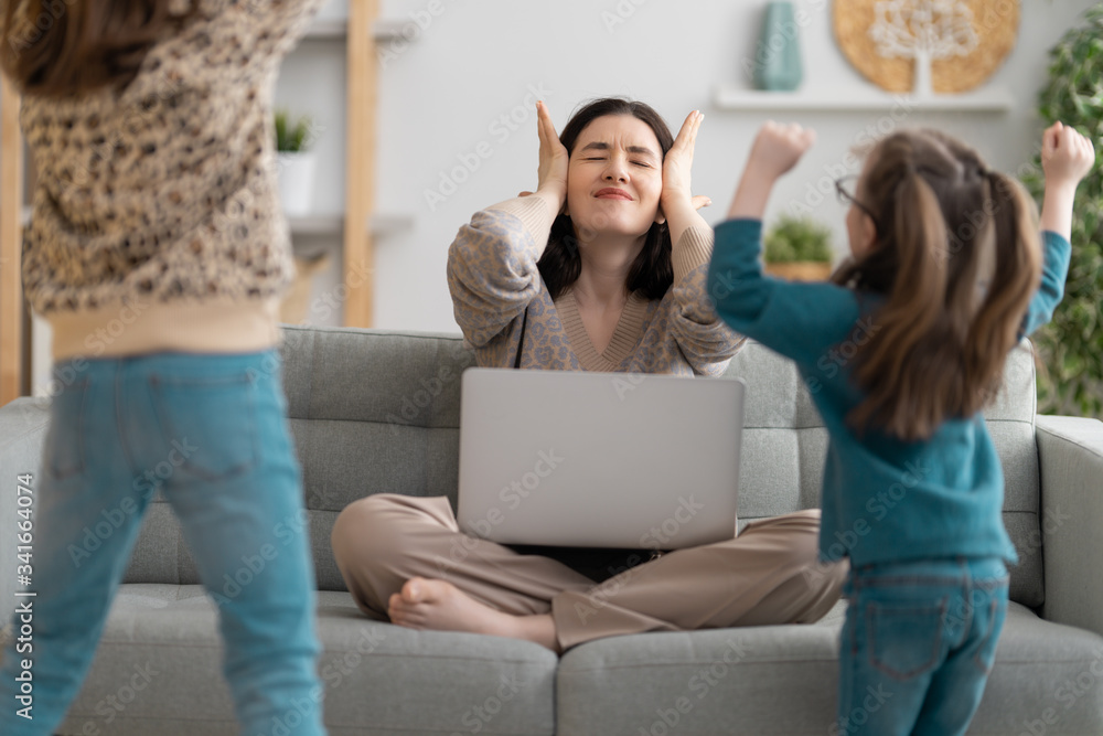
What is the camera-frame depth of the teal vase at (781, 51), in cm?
298.0
